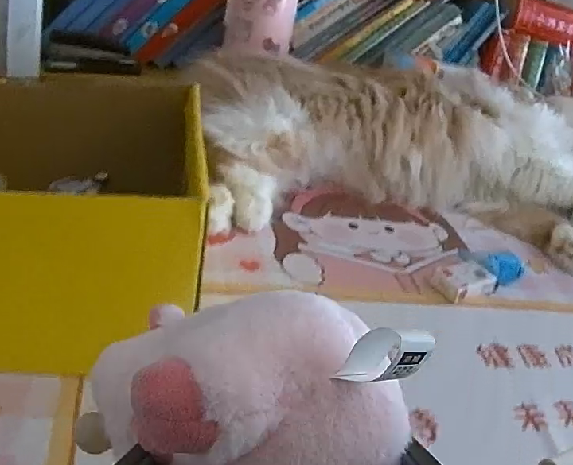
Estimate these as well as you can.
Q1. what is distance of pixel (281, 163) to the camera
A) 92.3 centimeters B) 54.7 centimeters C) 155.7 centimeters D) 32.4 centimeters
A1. B

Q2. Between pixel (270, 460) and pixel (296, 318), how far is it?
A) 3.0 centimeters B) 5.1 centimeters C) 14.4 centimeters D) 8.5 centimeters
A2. A

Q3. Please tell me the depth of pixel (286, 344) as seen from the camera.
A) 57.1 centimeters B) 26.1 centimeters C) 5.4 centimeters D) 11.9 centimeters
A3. D

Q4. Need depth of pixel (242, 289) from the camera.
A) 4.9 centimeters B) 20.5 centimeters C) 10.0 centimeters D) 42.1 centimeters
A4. D

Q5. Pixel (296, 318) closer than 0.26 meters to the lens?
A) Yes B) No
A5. A

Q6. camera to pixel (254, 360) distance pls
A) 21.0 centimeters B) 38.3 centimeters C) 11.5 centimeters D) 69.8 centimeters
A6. C

